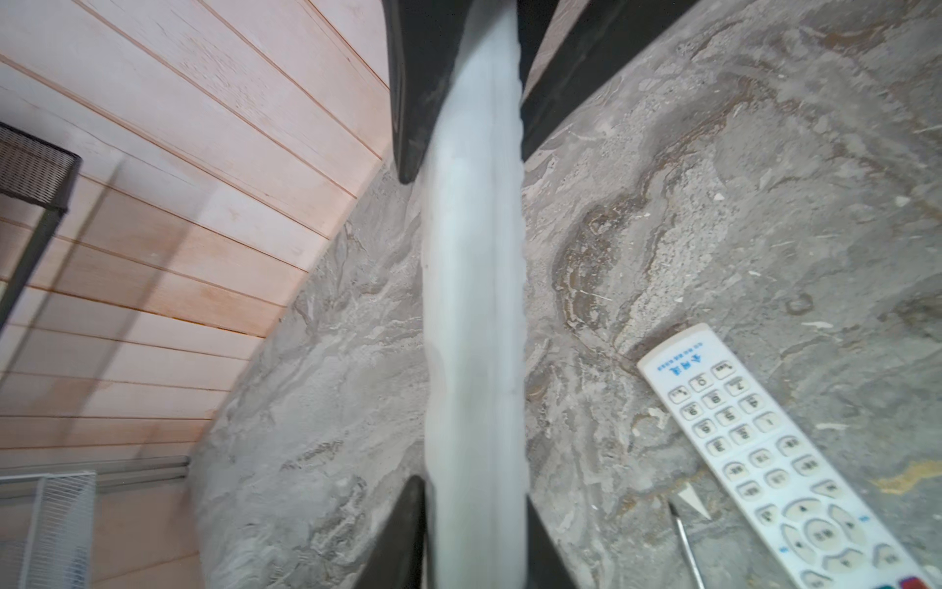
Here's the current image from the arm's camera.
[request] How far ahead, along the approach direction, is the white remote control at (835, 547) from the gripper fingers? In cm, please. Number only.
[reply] 3.1
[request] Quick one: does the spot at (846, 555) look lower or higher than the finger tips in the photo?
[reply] lower
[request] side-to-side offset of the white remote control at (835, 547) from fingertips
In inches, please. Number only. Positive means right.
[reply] 7.3
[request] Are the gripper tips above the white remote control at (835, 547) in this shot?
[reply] yes
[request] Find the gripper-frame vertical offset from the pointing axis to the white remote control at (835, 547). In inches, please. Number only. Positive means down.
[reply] 3.3
